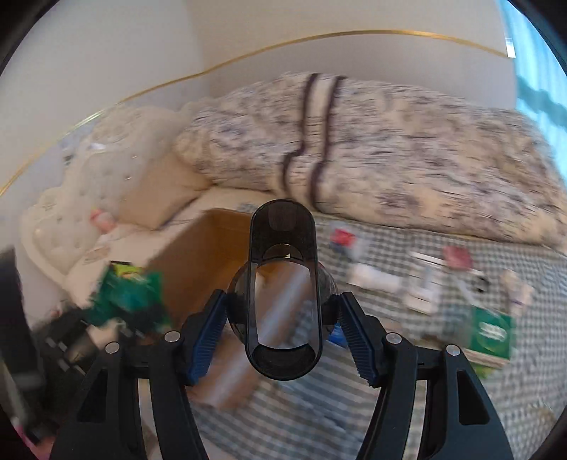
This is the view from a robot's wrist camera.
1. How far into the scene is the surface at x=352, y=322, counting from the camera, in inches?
Approx. 3.4 inches.
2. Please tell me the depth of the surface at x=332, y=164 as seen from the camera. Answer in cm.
Approx. 60.0 centimeters.
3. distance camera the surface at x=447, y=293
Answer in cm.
Approx. 31.9 centimeters.
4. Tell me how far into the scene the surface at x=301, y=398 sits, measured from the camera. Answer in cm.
Approx. 25.1 centimeters.
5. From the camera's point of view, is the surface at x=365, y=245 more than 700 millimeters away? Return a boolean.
False
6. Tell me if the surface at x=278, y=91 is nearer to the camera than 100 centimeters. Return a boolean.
True
